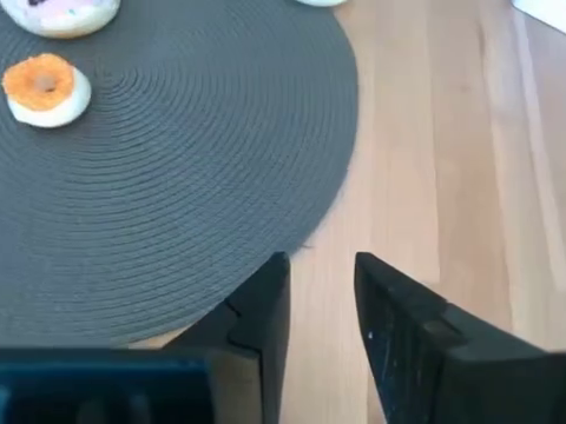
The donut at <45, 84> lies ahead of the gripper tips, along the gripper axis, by 16 centimetres.
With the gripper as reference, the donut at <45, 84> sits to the left.
